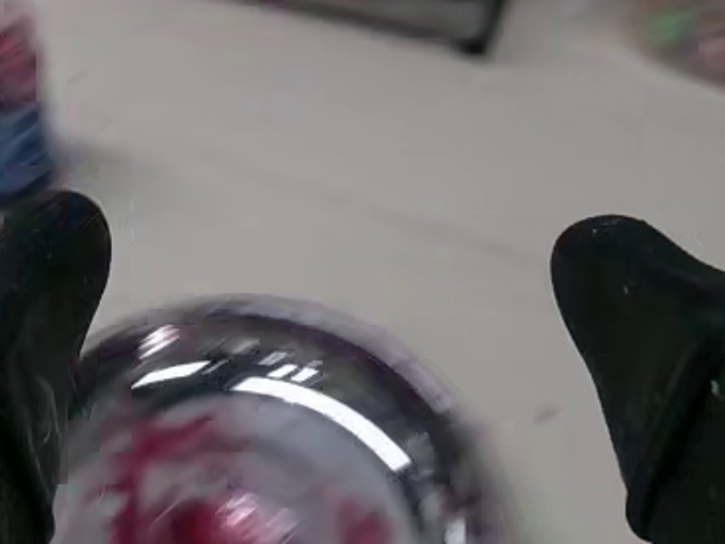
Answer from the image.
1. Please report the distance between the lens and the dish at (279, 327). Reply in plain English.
That's 258 mm.
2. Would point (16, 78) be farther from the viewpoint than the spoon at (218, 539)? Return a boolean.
true
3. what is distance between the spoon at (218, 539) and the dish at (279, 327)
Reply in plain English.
Estimated: 68 mm.
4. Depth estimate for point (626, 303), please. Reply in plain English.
The camera is 92 mm from point (626, 303).
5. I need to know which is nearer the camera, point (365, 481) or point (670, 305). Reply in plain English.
Point (670, 305), it seems.
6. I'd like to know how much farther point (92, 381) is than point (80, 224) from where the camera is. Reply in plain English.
It's 146 mm farther away.
